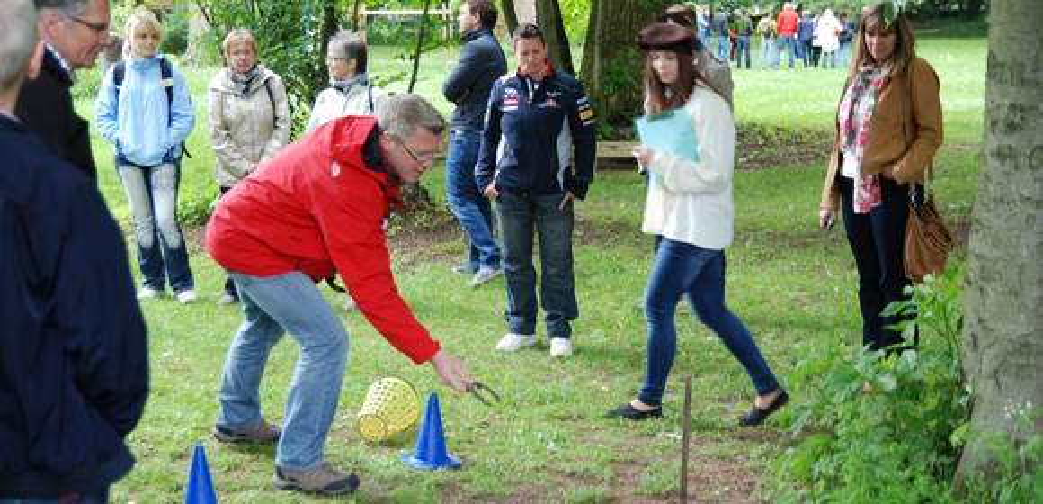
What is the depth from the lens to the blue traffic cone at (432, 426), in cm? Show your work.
Opposite edges: (431, 392), (431, 470)
Actual size parallel to the image plane ~ 32.9 cm
Apparent size = 470 - 392 = 78 px
Focal length ~ 1490 px
Depth = focal length * actual size / apparent size = 1490 * 32.9 / 78 = 628.5 cm
